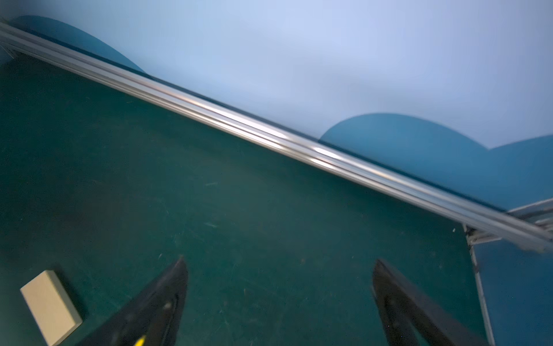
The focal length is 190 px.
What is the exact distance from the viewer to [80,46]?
0.42 m

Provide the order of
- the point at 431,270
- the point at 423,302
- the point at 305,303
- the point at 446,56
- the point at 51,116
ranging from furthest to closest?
the point at 51,116 > the point at 431,270 > the point at 305,303 > the point at 446,56 > the point at 423,302

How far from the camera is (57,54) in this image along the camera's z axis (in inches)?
15.99

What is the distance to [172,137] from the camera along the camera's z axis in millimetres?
449

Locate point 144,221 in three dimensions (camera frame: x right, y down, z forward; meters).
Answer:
(-0.237, 0.090, 0.351)

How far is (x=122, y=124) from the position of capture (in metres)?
0.45

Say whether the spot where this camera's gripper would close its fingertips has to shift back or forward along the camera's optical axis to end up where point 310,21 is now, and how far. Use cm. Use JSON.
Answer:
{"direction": "forward", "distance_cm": 15.3}

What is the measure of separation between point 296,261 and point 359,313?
13.0cm

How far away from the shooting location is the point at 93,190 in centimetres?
36.2

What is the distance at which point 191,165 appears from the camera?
0.42 m

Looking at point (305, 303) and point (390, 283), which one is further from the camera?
point (305, 303)

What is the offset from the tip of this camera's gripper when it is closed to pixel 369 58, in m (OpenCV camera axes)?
(0.126, -0.189, 0.165)

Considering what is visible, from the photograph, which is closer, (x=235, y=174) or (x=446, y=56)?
(x=446, y=56)

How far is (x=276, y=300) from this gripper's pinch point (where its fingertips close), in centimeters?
27.8

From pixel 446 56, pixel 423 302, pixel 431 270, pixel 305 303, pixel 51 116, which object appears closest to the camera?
pixel 423 302

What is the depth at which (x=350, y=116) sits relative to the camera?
0.35 meters

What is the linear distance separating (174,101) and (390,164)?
0.48 m

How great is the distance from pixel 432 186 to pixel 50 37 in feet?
2.94

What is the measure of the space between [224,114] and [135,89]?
19.7cm

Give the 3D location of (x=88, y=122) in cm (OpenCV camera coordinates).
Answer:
(-41.9, -9.6, 43.4)

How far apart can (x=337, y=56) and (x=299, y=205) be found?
265mm

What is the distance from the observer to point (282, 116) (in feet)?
1.31

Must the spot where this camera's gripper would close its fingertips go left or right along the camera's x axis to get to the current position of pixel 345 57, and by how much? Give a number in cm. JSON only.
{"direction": "right", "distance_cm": 9.7}

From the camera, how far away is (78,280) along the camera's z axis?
29.5 cm

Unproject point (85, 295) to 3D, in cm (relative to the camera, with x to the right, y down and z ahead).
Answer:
(-28.2, 17.6, 28.8)

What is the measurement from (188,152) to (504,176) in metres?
0.62

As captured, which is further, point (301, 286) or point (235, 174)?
point (235, 174)
